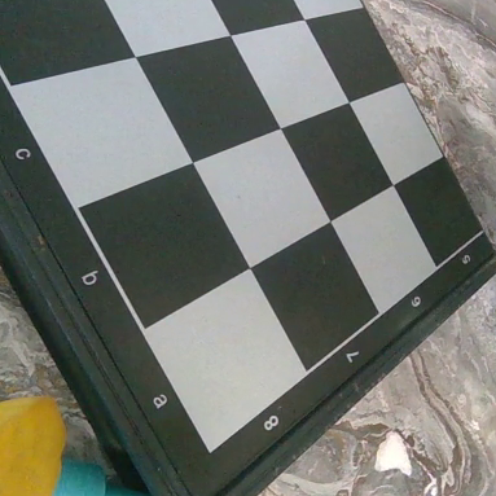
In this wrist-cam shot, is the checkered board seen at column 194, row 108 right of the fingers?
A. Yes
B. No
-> B.
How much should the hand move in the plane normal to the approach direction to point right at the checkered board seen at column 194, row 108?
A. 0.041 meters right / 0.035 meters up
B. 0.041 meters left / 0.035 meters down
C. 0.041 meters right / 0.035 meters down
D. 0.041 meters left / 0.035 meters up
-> D.
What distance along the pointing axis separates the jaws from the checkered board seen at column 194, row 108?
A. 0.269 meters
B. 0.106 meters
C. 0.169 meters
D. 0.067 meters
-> B.
